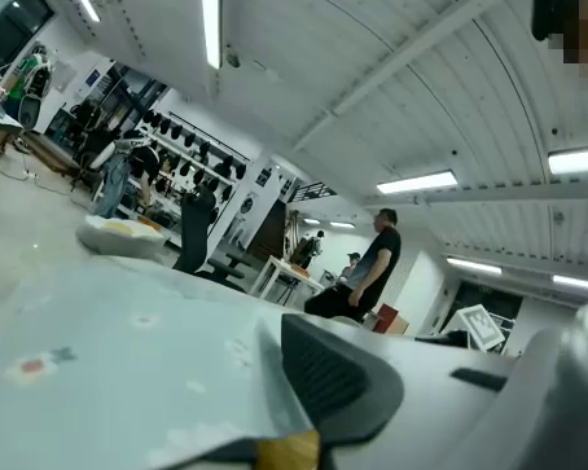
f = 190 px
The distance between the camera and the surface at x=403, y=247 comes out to 4.44 metres.
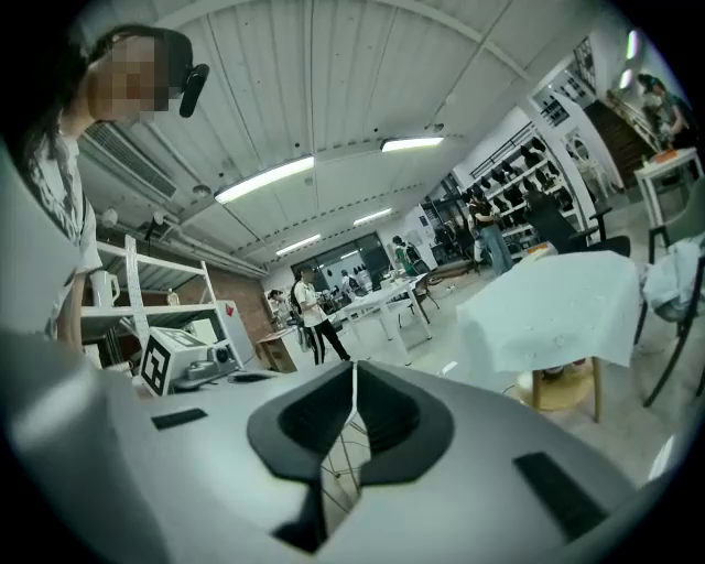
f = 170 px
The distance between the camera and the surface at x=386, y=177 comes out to 3.41 metres.
